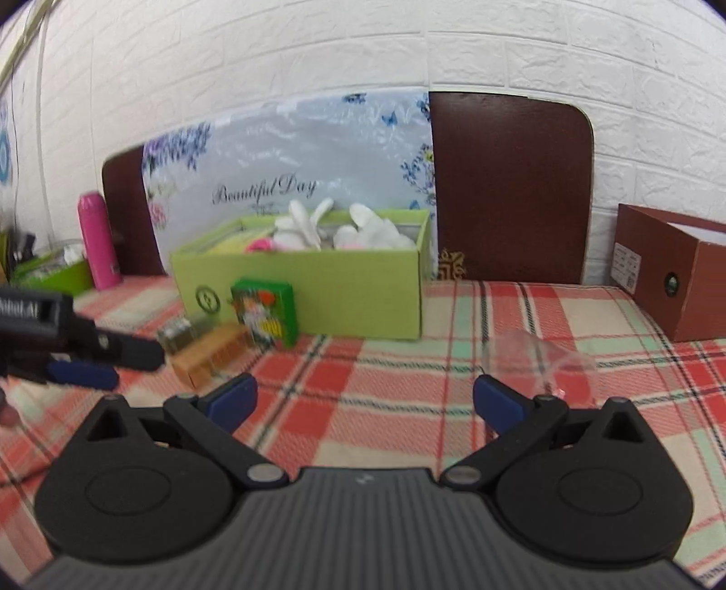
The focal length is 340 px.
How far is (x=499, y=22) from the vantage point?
0.298 m

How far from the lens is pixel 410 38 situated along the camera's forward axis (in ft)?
1.104

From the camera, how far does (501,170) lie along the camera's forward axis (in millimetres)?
365

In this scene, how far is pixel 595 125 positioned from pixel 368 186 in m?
0.321

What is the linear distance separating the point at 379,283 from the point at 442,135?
21.5 centimetres

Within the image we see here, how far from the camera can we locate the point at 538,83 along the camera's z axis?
323 millimetres

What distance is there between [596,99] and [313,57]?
385 mm

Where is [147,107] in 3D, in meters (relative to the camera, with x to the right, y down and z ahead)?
(-0.393, -0.342, 0.444)

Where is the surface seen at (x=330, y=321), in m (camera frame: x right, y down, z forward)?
(-0.032, 0.023, 0.317)

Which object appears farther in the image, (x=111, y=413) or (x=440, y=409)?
(x=440, y=409)

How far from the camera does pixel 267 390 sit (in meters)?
0.259

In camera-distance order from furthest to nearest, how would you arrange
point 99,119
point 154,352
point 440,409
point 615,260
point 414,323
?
point 99,119, point 615,260, point 414,323, point 440,409, point 154,352

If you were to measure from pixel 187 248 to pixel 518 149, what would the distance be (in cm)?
41.6

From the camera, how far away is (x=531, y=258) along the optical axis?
398 mm

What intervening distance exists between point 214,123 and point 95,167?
37.8cm

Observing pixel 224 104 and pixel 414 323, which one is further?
pixel 224 104

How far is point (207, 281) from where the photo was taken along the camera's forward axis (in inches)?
13.10

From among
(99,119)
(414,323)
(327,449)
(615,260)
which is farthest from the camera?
(99,119)

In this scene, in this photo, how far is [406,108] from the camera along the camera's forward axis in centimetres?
36.0

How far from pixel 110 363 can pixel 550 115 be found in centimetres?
47.4

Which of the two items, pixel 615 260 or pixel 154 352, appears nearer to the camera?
pixel 154 352

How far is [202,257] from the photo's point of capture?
32.0 cm

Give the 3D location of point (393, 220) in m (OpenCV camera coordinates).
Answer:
(0.036, -0.095, 0.415)
